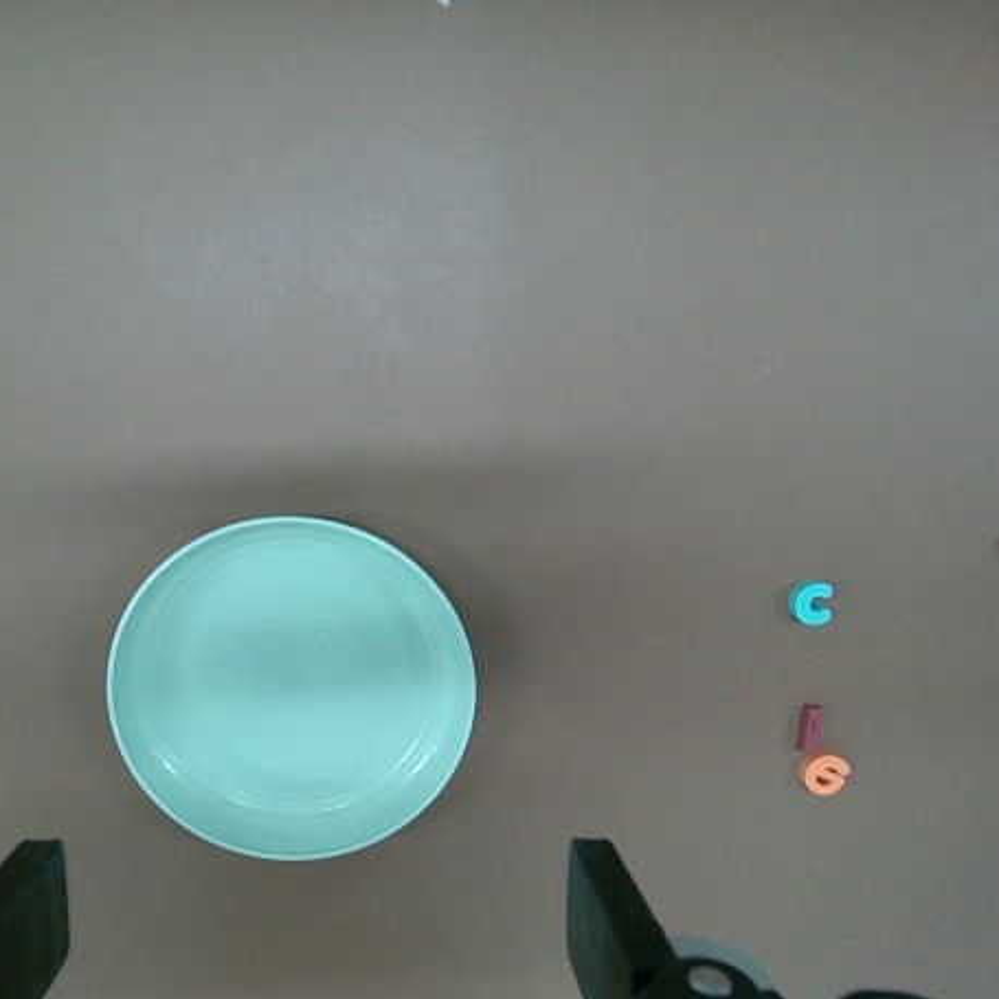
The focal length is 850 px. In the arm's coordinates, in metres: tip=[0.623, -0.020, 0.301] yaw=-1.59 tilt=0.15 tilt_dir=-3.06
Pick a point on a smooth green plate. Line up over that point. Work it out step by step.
Smooth green plate: pixel (290, 664)
Going straight down, the gripper lands at: (344, 527)
Error right in the picture ≈ -0.032 m
Error up in the picture ≈ -0.081 m
Picture right, in the arm's axes = (cos(yaw), sin(yaw)) = (cos(-1.59), sin(-1.59)) = (-0.019, -1.000)
Picture up, in the arm's axes = (-sin(yaw), cos(yaw)) = (1.000, -0.019)
Move = error right × picture right + error up × picture up = -0.032 × (-0.019, -1.000) + (-0.081) × (1.000, -0.019) = (-0.080, 0.034) m
Goal = tip + move = (0.623, -0.020) + (-0.080, 0.034) = (0.543, 0.014) m
Distance to move = √((-0.080)² + 0.034²) = 0.087 m
Lined up before moving (within 0.02 m)? 0.087 ≥ 0.02, so no
